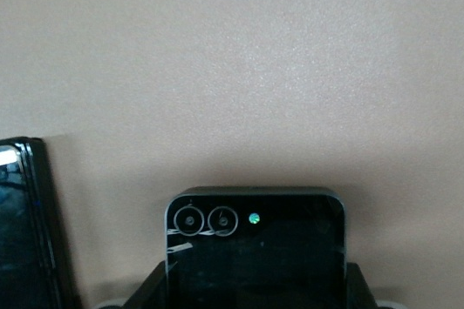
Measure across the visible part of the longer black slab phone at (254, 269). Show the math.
Actual size ≈ 6.8 cm
Endpoints: (167, 269), (344, 269)
Apparent size = 344 − 167 = 177 px
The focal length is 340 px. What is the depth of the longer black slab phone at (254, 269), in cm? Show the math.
Depth = focal length × actual size ÷ apparent size = 340 × 6.8 ÷ 177 = 13.1 cm
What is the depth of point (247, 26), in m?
0.142
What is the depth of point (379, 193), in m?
0.146
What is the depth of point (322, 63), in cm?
14.3
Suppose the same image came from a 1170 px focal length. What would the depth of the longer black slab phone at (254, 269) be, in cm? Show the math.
Depth = focal length × actual size ÷ apparent size = 1170 × 6.8 ÷ 177 = 44.9 cm
